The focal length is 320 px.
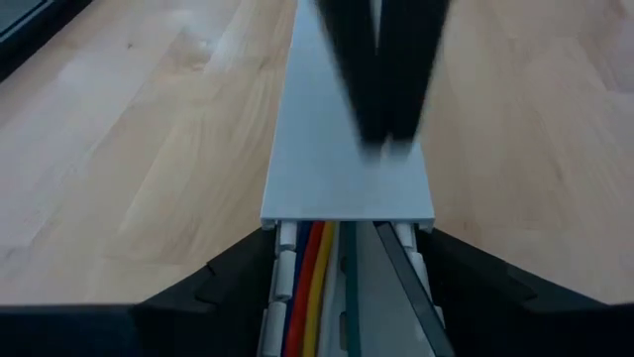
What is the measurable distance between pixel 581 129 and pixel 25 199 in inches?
11.66

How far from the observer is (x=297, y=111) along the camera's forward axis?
0.12 m

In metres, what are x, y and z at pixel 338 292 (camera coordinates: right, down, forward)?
(0.006, 0.033, 0.098)

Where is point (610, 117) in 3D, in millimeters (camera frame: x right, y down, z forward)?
(155, -34, 169)

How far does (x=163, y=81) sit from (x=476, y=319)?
0.788ft

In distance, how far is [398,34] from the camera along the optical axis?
0.06 metres

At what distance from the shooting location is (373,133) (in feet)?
0.24

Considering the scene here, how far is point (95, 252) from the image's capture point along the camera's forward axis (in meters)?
0.14

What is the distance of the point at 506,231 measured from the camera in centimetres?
13.4

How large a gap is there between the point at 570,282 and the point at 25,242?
237mm

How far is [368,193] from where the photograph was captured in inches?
3.85

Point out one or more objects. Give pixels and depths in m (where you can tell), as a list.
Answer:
- thin black ziptie [412, 283]: 0.085 m
- cables [312, 288]
- lid [346, 149]: 0.108 m

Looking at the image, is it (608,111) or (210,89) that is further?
(210,89)

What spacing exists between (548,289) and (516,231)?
0.08m

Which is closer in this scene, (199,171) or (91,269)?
(91,269)

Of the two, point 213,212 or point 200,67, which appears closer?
point 213,212

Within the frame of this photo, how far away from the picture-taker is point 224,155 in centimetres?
17.8

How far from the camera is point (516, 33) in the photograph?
0.746ft
